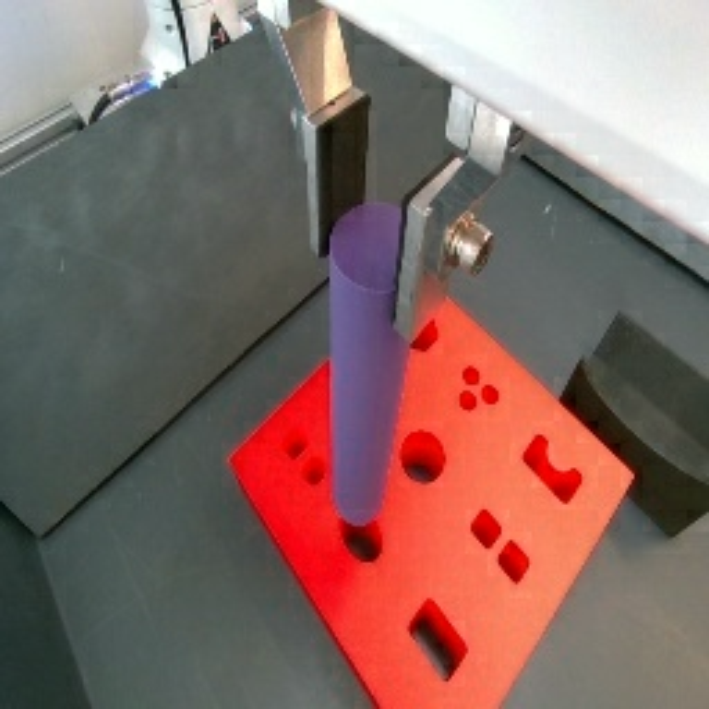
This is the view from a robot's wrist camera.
In this picture, how far from the camera is the surface at column 411, row 186, in millimetres?
553 millimeters
In this picture, how far from the camera is the surface at column 153, row 239, in millimetres?
407 millimeters
In this picture, how far from the camera is the surface at column 444, row 516, in millimetres?
327 millimeters
In this picture, how far from the camera is the surface at column 65, row 425, in millimetres?
383 millimeters
In this picture, how far from the camera is the surface at column 394, row 602, in millimetres?
302 millimeters
In this picture, how far from the camera is the surface at column 397, row 336, in millimetres?
161 millimeters
